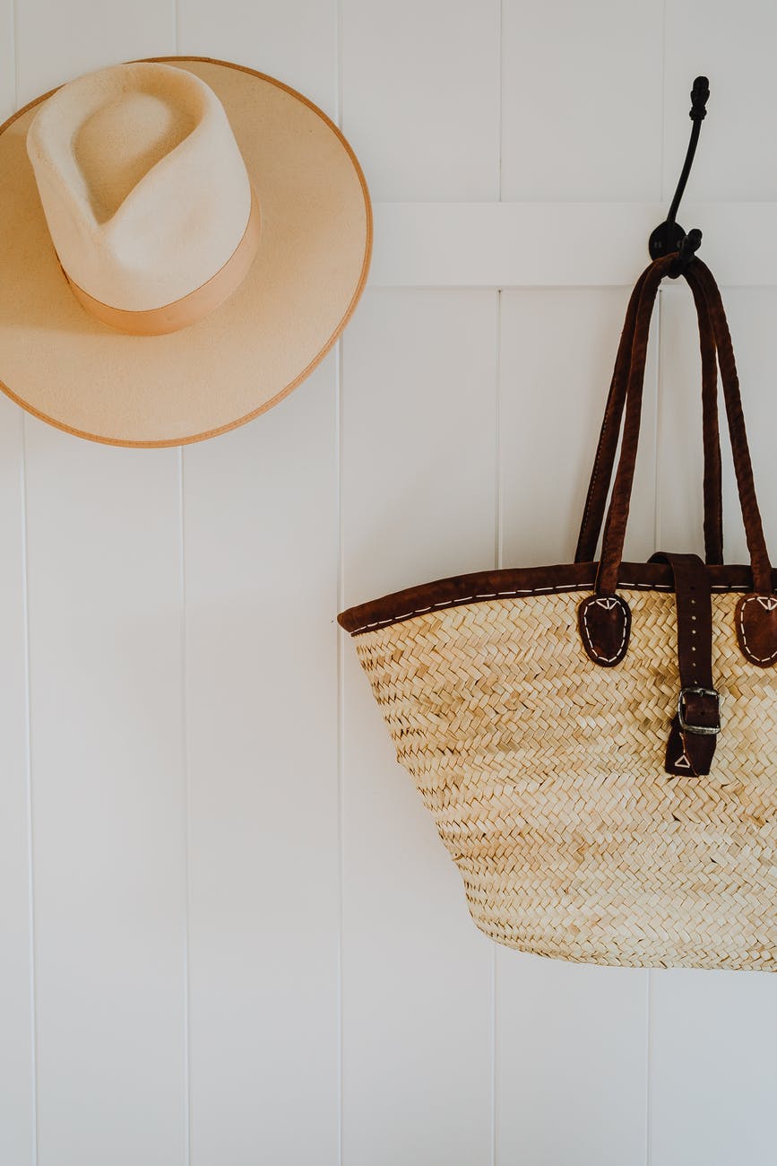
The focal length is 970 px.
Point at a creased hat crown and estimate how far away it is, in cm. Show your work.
Pixel: (139, 183)
Opposite edges: (113, 66), (167, 304)
Size in the image = √((167 - 113)² + (304 - 66)²) = 244 px
Real size ≈ 19.7 cm
Distance = focal length × real size / size in the image = 970 × 19.7 / 244 = 78.3 cm
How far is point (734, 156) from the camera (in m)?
0.955
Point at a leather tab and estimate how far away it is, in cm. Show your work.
Pixel: (692, 671)
Opposite edges: (690, 556), (694, 776)
Size in the image = √((694 - 690)² + (776 - 556)²) = 220 px
Real size ≈ 18.3 cm
Distance = focal length × real size / size in the image = 970 × 18.3 / 220 = 80.7 cm
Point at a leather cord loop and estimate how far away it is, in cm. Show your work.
Pixel: (614, 432)
Opposite edges: (591, 561), (691, 283)
Size in the image = √((691 - 591)² + (561 - 283)²) = 295 px
Real size ≈ 27.5 cm
Distance = focal length × real size / size in the image = 970 × 27.5 / 295 = 90.4 cm
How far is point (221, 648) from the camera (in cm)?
97.3
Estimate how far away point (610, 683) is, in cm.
82.7
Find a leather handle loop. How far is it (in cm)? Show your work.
Pixel: (630, 434)
Opposite edges: (605, 595), (656, 259)
Size in the image = √((656 - 605)² + (595 - 259)²) = 340 px
Real size ≈ 30.1 cm
Distance = focal length × real size / size in the image = 970 × 30.1 / 340 = 85.9 cm
